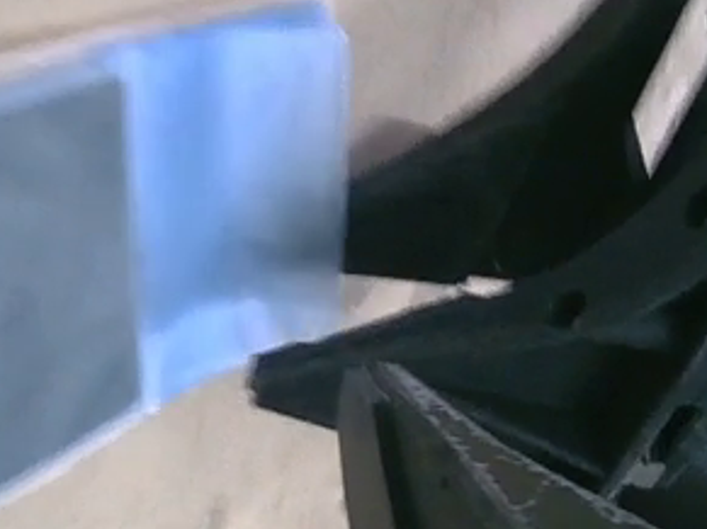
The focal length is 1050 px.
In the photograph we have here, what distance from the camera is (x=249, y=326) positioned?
0.288 metres

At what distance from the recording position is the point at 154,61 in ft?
0.773

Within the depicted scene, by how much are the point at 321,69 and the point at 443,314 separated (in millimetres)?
87

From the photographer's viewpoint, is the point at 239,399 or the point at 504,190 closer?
the point at 504,190

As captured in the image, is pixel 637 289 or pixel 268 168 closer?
pixel 637 289

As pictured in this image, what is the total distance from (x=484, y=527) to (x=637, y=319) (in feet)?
0.404

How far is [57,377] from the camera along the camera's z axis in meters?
0.233

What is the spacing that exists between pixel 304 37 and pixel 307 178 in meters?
0.040

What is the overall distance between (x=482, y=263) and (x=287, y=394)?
7.2 cm

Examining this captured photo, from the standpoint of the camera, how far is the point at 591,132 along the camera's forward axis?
0.258 meters

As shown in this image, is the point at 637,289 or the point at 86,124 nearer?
the point at 637,289

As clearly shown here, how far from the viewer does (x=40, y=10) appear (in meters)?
0.213

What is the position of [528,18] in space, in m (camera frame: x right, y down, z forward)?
(0.060, -0.088, 0.380)

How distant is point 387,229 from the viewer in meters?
0.284

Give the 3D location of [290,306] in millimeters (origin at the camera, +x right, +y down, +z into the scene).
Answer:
(-19, 12, 299)

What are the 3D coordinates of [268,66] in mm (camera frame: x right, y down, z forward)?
(-23, -51, 266)

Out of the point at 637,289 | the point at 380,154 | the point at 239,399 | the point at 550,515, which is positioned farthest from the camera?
the point at 380,154

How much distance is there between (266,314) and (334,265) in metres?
0.026

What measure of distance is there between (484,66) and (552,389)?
6.32 inches

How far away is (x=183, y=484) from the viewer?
29.8 cm

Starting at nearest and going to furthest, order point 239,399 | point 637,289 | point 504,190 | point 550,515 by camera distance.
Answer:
point 550,515, point 637,289, point 504,190, point 239,399

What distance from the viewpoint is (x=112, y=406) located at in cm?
25.2

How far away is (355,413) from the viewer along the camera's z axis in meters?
0.145
